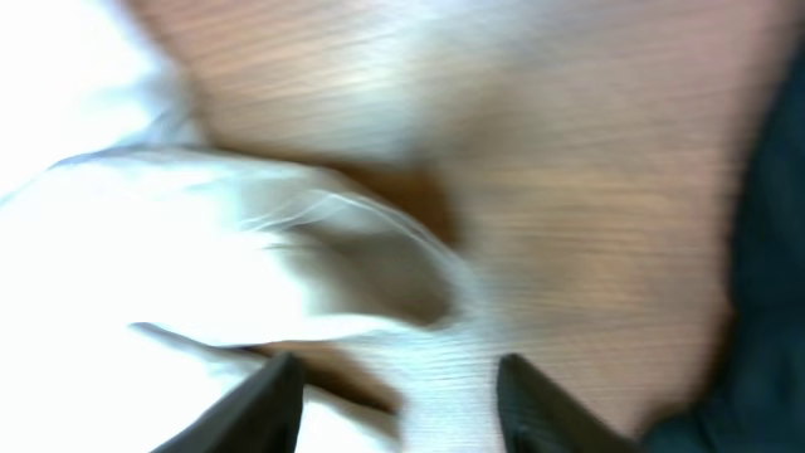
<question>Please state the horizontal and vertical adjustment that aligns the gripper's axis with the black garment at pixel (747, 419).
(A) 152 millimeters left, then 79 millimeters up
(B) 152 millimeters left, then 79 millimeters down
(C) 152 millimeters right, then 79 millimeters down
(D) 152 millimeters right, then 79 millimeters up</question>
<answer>C</answer>
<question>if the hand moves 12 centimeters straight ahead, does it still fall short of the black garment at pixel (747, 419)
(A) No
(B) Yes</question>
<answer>A</answer>
